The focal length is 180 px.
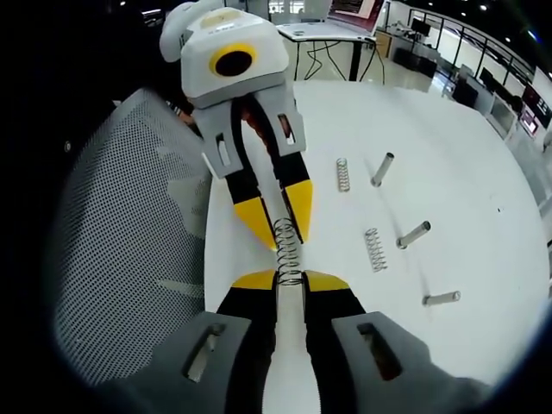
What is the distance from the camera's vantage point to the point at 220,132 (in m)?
0.12

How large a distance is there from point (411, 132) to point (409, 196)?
207mm

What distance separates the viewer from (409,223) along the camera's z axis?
8.35 inches

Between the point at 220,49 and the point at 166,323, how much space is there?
0.823ft

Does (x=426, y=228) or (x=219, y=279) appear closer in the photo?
(x=426, y=228)

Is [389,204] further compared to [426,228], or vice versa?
[389,204]

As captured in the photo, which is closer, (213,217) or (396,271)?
(396,271)

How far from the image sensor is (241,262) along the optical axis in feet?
0.65

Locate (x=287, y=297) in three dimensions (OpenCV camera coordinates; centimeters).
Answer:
(0.5, 10.4, 17.3)

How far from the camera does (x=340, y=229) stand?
0.21 metres

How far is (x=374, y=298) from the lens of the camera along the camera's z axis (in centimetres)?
16.3

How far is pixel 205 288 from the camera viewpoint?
180mm

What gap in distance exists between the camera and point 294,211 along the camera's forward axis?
0.447 ft

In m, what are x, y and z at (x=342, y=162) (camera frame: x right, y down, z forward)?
(0.093, -0.057, 0.270)

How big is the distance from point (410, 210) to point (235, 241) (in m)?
0.25

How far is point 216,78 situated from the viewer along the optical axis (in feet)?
0.29

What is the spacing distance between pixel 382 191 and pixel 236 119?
221 mm
